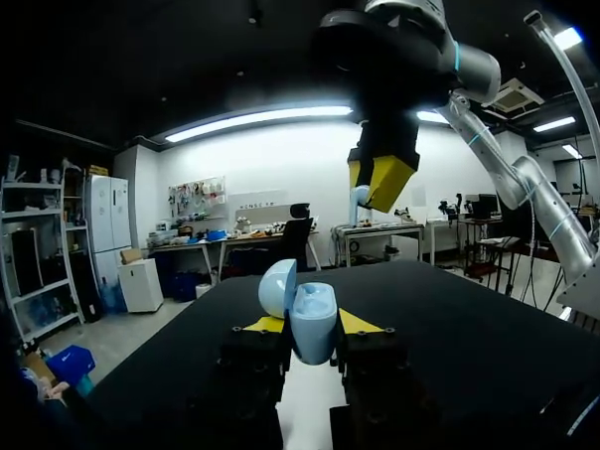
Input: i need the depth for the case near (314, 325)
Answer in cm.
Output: Around 8.4 cm
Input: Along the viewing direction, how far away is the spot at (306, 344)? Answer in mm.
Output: Around 85 mm
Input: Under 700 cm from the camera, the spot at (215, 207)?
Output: Yes
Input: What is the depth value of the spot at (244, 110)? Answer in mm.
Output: Around 2792 mm
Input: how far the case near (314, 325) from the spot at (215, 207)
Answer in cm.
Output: Around 338.3 cm
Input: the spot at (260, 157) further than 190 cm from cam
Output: Yes
